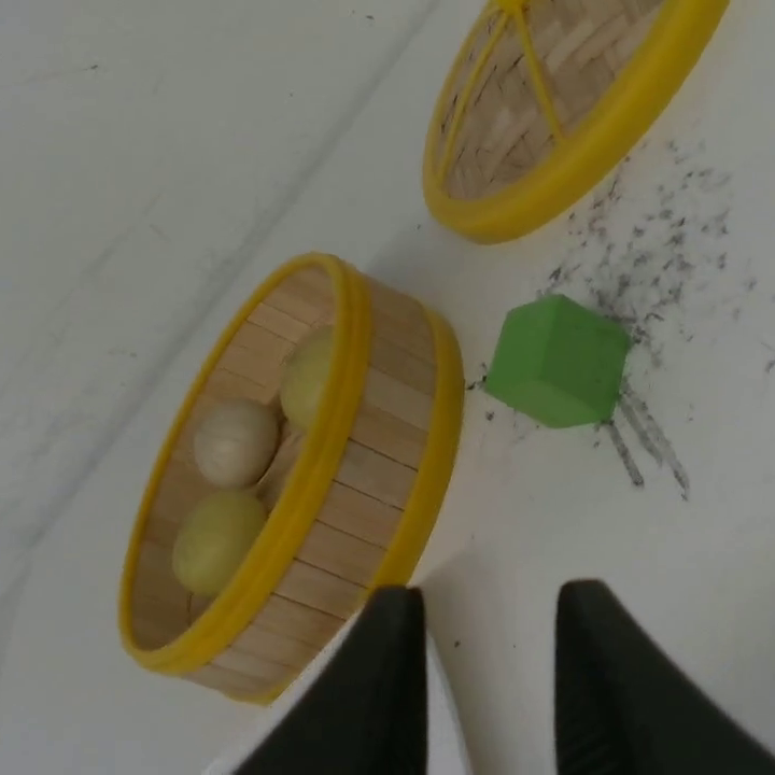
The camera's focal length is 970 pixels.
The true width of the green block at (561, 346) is 1.8 inches.
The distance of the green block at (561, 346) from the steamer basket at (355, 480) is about 4.4 inches.
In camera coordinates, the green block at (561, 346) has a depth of 13.4 inches.
